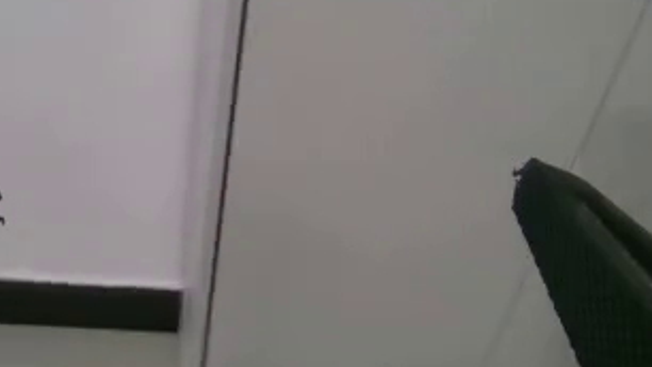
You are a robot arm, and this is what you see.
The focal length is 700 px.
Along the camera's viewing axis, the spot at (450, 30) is 16.5 inches out.
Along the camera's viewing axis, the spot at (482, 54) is 17.0 inches out.
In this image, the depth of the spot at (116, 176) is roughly 27.7 inches.
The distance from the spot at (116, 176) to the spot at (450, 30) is 16.3 inches.
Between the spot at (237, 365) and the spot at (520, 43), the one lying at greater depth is the spot at (237, 365).
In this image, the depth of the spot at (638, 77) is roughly 18.2 inches.
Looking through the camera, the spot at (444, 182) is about 18.9 inches away.
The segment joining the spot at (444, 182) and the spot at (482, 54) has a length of 3.6 inches.
